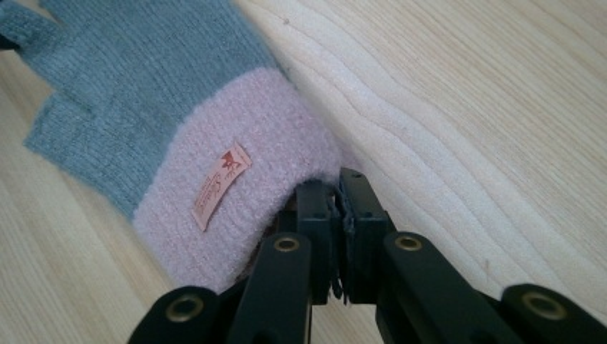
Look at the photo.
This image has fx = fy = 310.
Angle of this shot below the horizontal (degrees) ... 77
